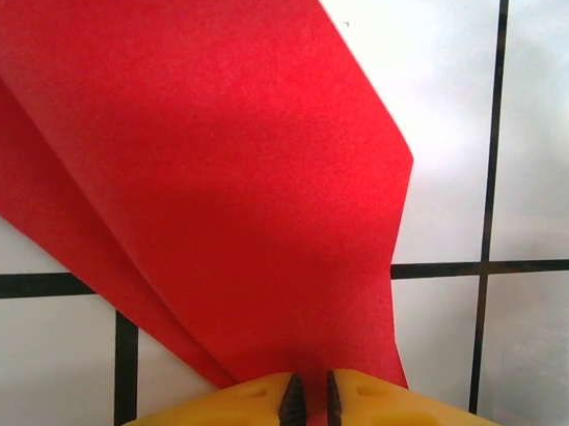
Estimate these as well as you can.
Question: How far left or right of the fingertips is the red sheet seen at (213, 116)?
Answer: Left: 1.8 cm

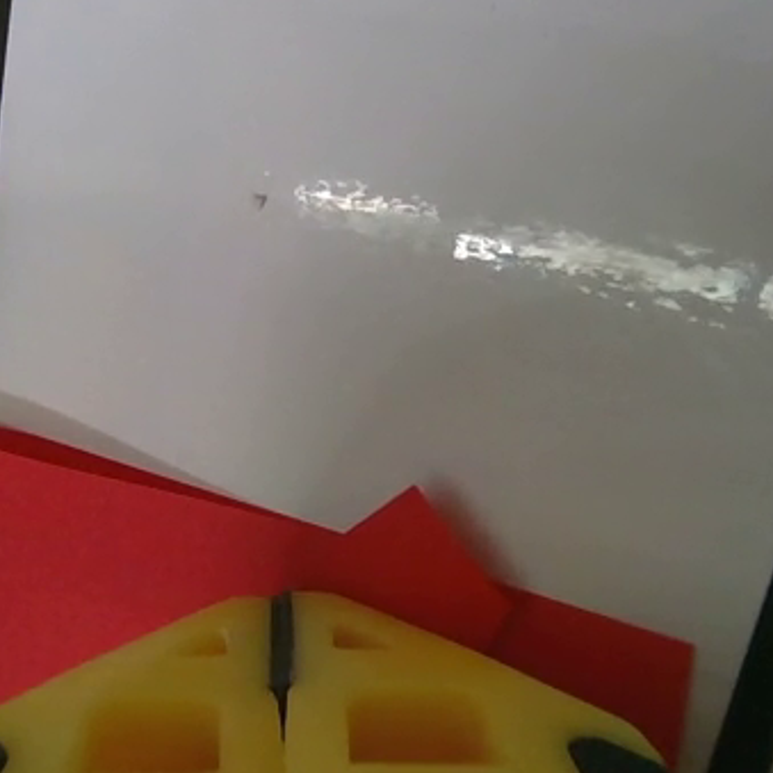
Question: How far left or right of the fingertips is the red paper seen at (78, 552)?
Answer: Left: 2.5 cm

